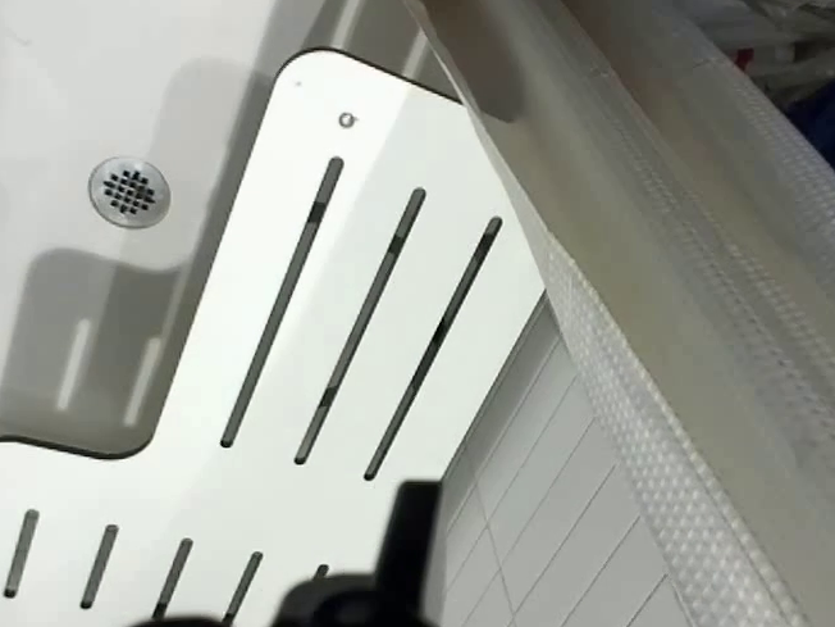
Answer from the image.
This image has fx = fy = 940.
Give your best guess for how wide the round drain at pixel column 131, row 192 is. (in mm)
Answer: 114
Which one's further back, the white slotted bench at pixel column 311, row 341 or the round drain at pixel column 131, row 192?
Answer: round drain
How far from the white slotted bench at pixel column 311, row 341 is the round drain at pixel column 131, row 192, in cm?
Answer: 55
